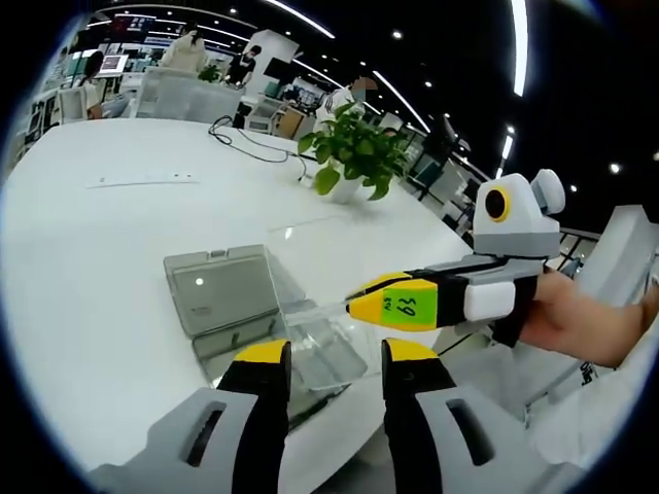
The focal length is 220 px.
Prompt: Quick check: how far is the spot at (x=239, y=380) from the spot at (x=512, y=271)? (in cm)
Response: About 15.2 cm.

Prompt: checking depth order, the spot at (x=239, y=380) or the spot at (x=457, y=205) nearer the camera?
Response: The spot at (x=239, y=380) is closer.

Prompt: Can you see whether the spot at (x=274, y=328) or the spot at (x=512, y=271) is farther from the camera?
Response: The spot at (x=274, y=328) is the farther one.

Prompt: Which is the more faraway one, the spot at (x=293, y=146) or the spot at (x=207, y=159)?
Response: The more distant is the spot at (x=293, y=146).

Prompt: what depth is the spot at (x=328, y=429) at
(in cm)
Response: About 17.6 cm.

